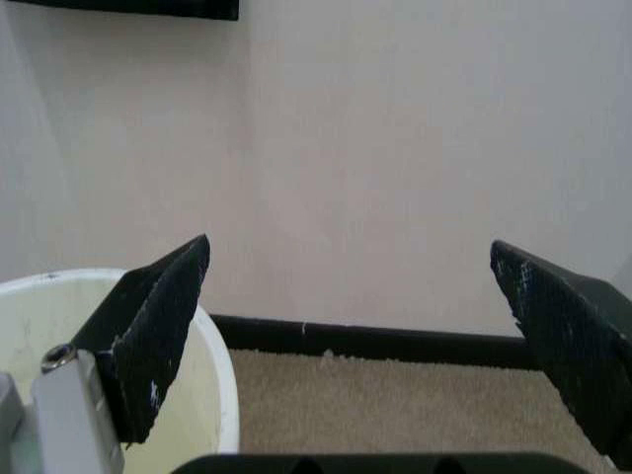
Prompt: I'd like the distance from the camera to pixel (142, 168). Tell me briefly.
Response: About 18.4 in.

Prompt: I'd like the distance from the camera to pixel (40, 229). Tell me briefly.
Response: About 20.0 in.

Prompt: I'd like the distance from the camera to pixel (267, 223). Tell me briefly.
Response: About 19.5 in.

